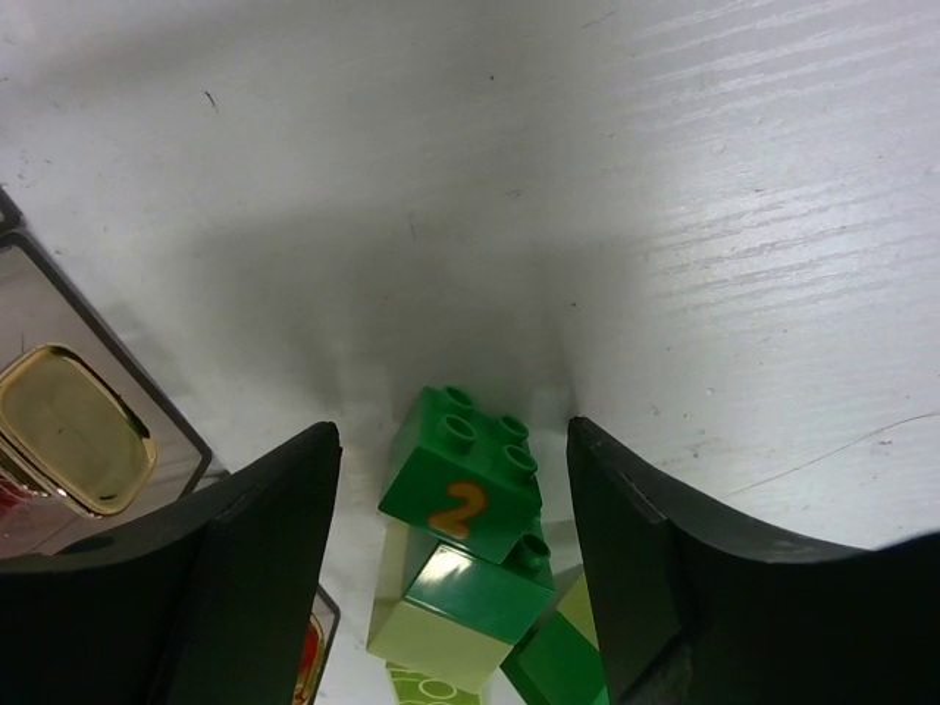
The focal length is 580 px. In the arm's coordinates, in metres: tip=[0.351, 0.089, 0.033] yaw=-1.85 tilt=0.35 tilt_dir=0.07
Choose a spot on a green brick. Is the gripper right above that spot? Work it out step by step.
Green brick: at (463, 478)
Spot straight below the gripper: (452, 431)
Error right in the image: about 0.006 m
Error up in the image: about 0.007 m (as if seen from straight overhead; perspective puts the point's pixel below the landing spot)
Image right, in the arm's axes = (cos(yaw), sin(yaw)) = (cos(-1.85), sin(-1.85)) = (-0.276, -0.961)
Image up, in the arm's axes = (-sin(yaw), cos(yaw)) = (0.961, -0.276)
Move = error right * image right + error up * image up = 0.006 * (-0.276, -0.961) + 0.007 * (0.961, -0.276) = (0.005, -0.008) m
Goal = tip + move = (0.351, 0.089) + (0.005, -0.008) = (0.356, 0.081) m
Distance to move = sqrt(0.005^2 + (-0.008)^2) = 0.009 m
Lined up (within 0.02 m)? 0.009 < 0.02, so yes
